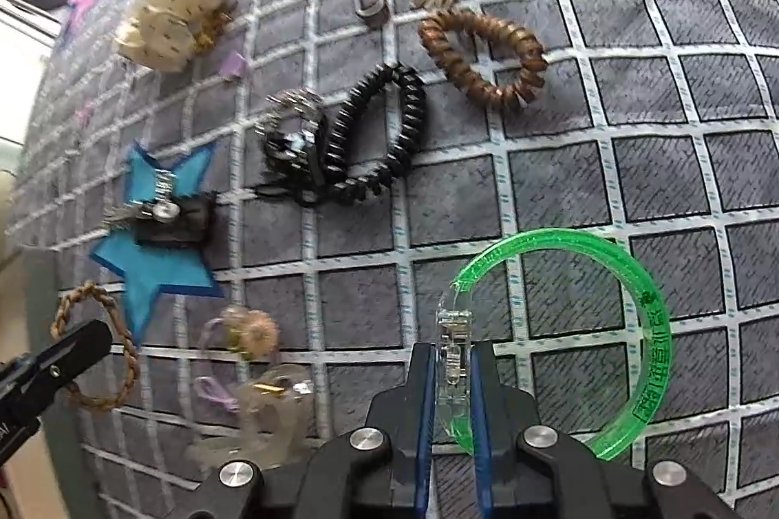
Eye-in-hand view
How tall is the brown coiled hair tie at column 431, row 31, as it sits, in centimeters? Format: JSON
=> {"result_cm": 1.8}
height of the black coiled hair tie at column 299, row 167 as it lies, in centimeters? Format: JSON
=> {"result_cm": 1.9}
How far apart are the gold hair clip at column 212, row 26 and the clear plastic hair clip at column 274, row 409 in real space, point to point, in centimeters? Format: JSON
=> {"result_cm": 23.4}
